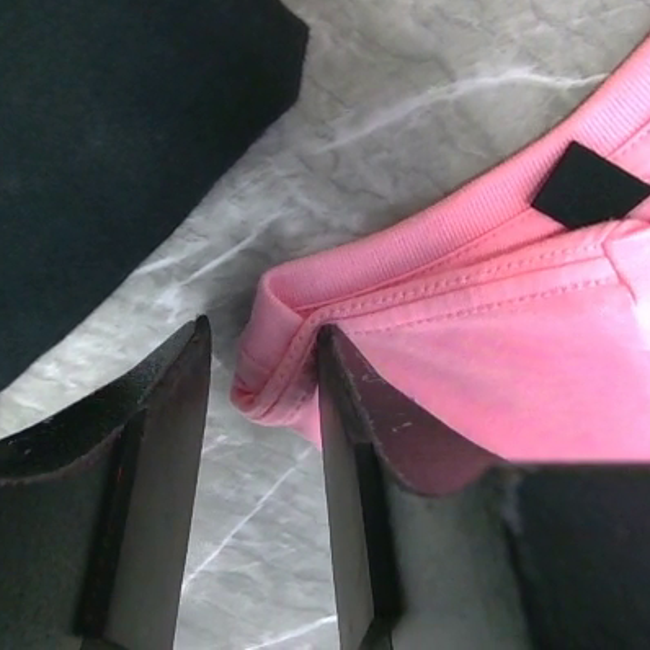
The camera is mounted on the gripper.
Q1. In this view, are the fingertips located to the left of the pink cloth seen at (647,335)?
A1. yes

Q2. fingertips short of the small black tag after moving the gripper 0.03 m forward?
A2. no

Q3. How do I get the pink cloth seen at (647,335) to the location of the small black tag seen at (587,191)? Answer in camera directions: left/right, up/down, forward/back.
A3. left by 0.018 m, then up by 0.031 m, then back by 0.009 m

